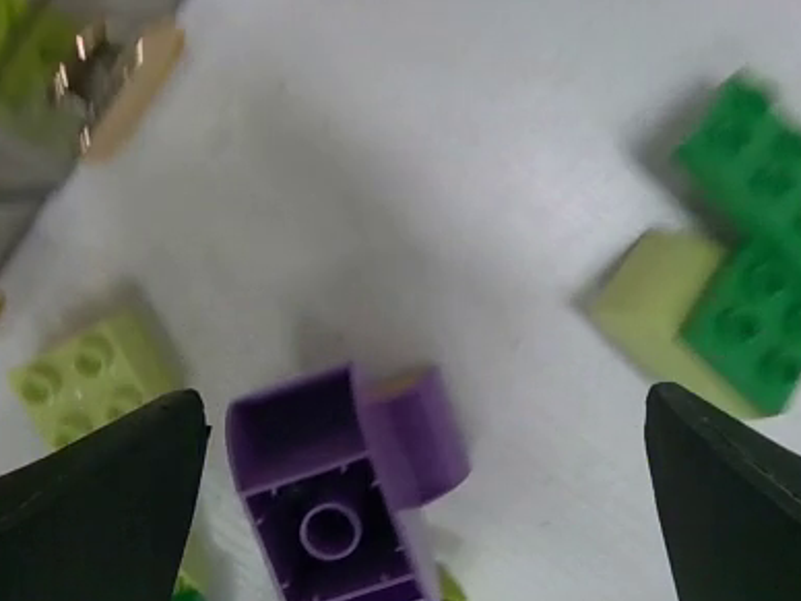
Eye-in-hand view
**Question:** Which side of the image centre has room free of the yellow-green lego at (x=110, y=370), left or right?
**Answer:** Right

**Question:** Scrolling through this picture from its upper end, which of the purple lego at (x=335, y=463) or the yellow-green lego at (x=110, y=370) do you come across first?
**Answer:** The yellow-green lego

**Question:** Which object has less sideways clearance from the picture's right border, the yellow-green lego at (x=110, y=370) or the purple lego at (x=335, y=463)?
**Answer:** The purple lego

